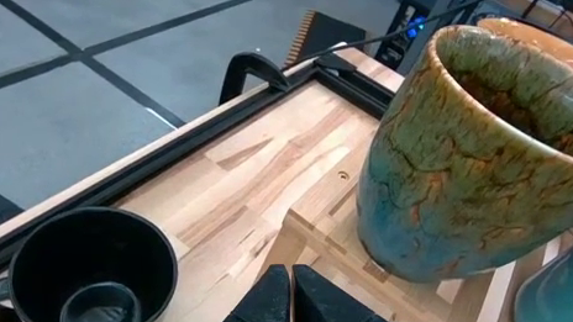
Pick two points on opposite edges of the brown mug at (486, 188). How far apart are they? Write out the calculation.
True size ~ 12.8 cm
Opposite edges: (431, 279), (565, 62)
Size in the image = sqrt((565 - 431)**2 + (279 - 62)**2) = 255 px
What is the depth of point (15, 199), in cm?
143.8
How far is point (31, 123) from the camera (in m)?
1.71
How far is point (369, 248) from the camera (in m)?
0.23
